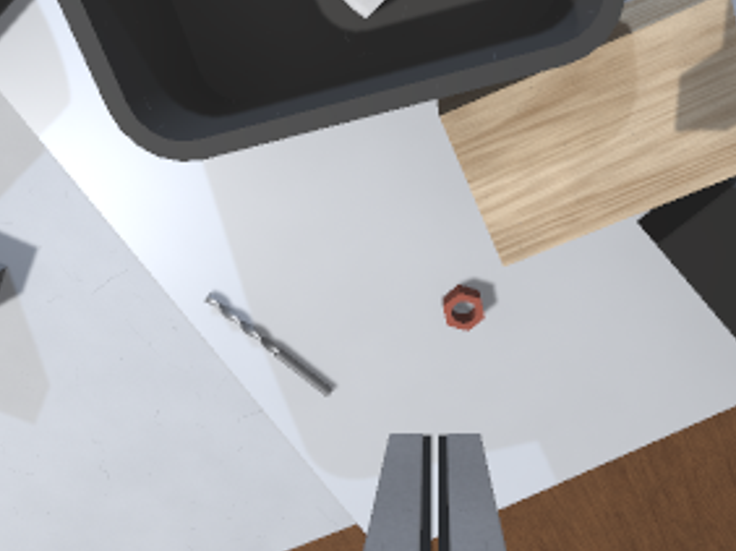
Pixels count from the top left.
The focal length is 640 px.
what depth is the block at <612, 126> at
~18 centimetres
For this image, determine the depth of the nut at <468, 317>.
~27 centimetres
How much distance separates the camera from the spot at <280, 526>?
~33 centimetres
